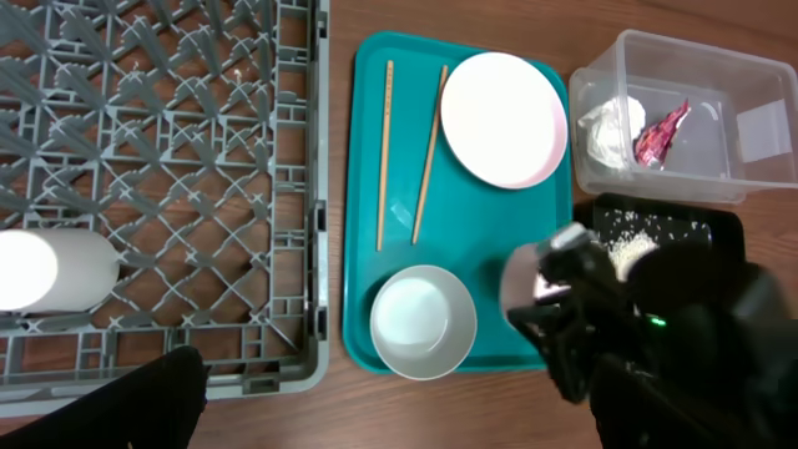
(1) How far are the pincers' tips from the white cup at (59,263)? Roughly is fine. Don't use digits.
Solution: Thirty-two centimetres
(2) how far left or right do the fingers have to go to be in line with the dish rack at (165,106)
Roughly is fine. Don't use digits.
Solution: Left: twenty-five centimetres
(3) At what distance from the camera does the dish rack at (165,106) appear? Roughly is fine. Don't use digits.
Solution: Forty-two centimetres
